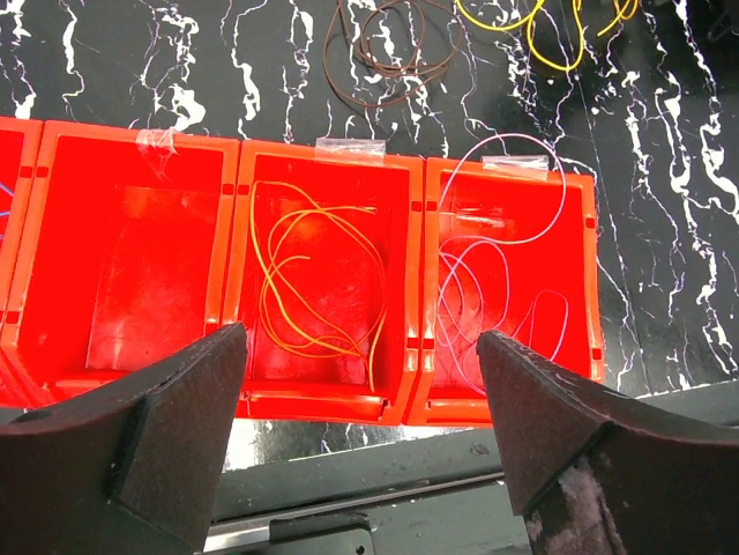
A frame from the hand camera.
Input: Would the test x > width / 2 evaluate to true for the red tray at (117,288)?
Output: no
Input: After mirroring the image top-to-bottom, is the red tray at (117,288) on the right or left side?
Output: left
